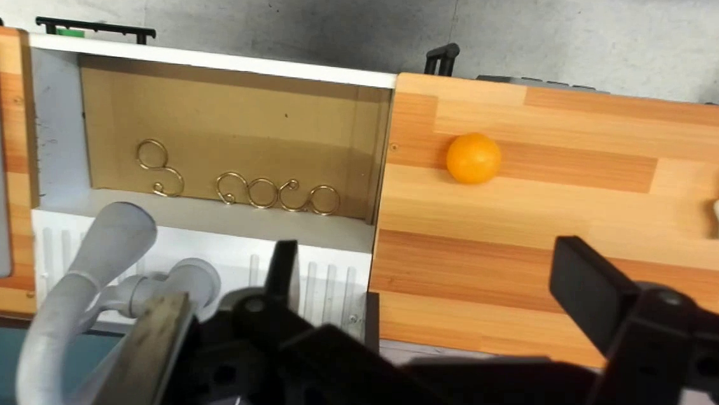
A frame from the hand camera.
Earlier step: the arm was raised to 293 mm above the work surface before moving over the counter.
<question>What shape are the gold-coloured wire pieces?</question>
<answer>They are curled into loops, like the letter S.</answer>
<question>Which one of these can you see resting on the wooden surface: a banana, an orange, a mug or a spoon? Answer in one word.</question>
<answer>Orange</answer>
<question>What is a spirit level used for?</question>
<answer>It is used to check whether a surface is perfectly horizontal or vertical.</answer>
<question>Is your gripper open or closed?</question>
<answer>The gripper is open, with its jaws spread well apart.</answer>
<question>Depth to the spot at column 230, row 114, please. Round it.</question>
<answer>around 50 cm</answer>
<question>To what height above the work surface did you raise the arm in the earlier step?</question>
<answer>293 mm</answer>
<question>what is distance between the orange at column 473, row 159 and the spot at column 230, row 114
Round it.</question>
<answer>around 26 cm</answer>
